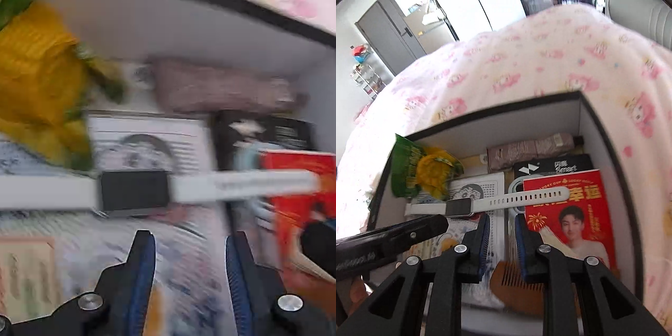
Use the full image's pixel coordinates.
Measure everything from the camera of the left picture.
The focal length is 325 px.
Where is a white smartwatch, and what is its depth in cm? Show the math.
Location: (132, 190)
Opposite edges: (125, 170), (126, 215)
Size in the image = √((126 − 125)² + (215 − 170)²) = 45 px
Physical size ≈ 2.4 cm
Depth = focal length × physical size ÷ size in the image = 325 × 2.4 ÷ 45 = 17.3 cm
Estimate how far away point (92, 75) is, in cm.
16.9
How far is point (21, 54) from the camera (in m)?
0.131
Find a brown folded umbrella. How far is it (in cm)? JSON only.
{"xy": [221, 85], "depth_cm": 23.2}
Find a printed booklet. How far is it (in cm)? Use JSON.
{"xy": [4, 279], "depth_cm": 12.7}
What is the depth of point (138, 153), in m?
0.182
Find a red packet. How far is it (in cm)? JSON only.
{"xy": [302, 201], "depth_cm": 21.4}
